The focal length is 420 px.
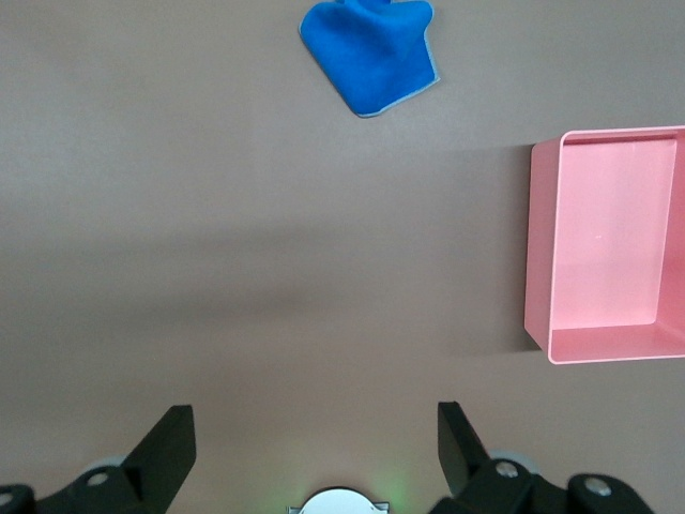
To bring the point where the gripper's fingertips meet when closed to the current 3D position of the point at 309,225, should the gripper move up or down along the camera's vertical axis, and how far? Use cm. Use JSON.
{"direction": "up", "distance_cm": 11.1}

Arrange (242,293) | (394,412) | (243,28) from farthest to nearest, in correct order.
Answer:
1. (394,412)
2. (242,293)
3. (243,28)

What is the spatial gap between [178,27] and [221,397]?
58.1 cm

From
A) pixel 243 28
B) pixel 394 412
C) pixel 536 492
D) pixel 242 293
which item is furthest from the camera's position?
pixel 394 412

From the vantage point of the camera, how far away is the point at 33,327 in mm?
676

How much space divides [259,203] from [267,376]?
28.9 centimetres

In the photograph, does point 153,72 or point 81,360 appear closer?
point 153,72

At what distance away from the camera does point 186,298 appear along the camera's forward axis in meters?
0.668

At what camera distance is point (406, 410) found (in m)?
0.715

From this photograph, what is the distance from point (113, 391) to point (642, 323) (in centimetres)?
90.0

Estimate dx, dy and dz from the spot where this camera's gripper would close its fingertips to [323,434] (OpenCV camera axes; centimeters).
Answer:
(-2.6, 24.8, 56.0)

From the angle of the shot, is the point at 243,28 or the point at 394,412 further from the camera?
the point at 394,412

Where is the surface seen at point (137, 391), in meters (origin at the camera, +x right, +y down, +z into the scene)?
(-0.355, 0.227, 0.703)

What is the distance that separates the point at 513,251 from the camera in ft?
2.154

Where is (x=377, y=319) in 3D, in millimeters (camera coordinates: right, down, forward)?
(53, 100, 679)

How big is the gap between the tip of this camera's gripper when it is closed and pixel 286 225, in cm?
50.0

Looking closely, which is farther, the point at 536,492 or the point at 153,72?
the point at 153,72

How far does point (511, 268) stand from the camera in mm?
663

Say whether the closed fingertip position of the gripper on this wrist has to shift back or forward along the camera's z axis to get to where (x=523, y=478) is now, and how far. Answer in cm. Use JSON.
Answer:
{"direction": "back", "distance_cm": 6.3}

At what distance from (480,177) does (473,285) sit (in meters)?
0.171

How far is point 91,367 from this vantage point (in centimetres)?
69.3

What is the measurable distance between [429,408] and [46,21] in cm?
83.2

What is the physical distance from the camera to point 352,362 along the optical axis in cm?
69.5

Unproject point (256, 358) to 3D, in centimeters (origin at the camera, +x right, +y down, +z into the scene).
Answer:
(-14.8, 16.6, 69.1)

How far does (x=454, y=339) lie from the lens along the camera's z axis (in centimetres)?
68.8

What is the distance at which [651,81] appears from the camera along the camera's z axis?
1.985 ft

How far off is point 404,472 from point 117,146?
724 mm
